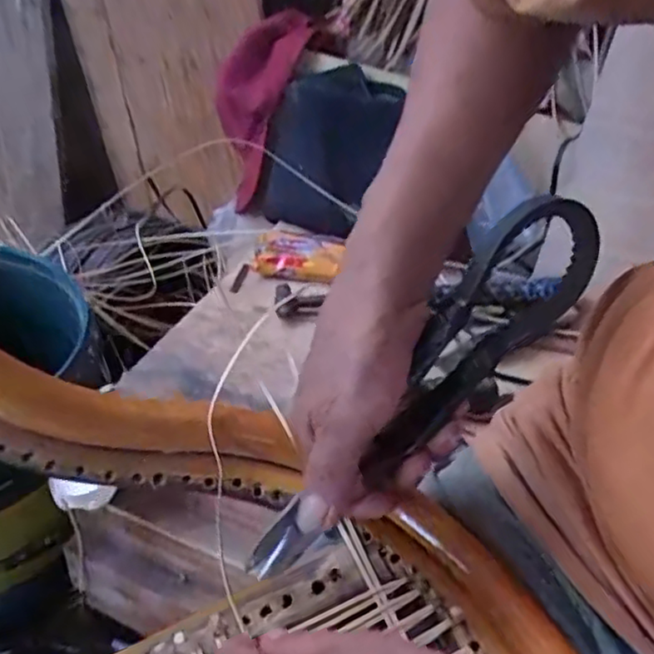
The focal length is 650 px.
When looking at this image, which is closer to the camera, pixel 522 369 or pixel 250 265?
pixel 522 369

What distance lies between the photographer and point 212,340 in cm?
61.5

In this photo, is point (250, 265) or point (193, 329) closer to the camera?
point (193, 329)

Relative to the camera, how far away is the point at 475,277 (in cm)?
30.6

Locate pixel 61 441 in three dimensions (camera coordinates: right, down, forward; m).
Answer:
(-0.128, 0.055, 0.312)

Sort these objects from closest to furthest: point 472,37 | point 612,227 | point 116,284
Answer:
point 472,37, point 612,227, point 116,284

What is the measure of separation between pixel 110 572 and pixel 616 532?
1.417 ft

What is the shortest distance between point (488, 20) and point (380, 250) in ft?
0.435

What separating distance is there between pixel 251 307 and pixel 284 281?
0.052 meters

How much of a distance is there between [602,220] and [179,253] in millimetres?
483

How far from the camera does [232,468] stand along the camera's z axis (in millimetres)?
355

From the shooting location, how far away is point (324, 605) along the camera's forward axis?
32.5cm

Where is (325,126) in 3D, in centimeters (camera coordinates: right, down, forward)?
(-0.1, -23.8, 77.1)

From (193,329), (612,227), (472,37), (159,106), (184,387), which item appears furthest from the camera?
(159,106)

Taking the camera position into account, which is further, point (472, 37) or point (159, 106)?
point (159, 106)

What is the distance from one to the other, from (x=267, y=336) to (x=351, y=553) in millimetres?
317

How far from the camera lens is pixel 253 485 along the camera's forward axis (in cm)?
35.0

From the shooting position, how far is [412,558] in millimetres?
337

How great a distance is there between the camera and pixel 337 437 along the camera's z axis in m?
0.283

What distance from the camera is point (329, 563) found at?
0.335 m

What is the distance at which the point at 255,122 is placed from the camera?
87.5cm

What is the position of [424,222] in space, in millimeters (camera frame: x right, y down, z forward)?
(47, -50, 312)

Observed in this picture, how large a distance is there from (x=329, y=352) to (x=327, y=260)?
1.400 ft
